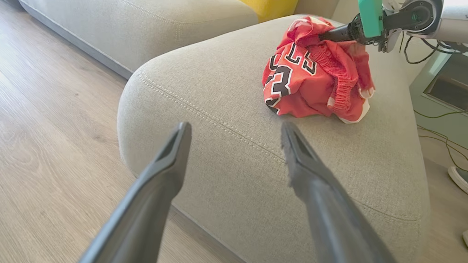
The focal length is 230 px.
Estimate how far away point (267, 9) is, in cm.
104.6
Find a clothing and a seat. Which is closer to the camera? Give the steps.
Clothing: at (312, 76), depth ≈ 32.1 cm
Seat: at (207, 62), depth ≈ 43.5 cm
Depths: 32.1 < 43.5
Closer: clothing
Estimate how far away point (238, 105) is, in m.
0.356
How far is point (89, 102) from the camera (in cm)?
77.1
